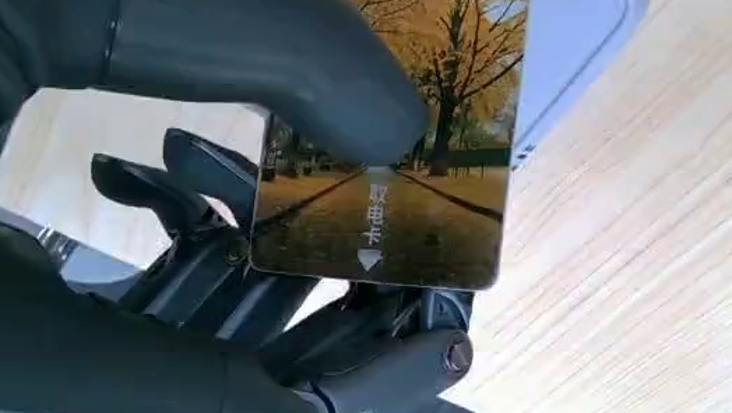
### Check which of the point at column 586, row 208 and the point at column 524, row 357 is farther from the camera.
The point at column 524, row 357.

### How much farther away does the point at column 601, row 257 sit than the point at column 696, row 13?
56 mm.

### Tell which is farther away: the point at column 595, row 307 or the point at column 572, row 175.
The point at column 595, row 307.

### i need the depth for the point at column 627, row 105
185 mm.

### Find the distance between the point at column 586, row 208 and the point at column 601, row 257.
26 mm.

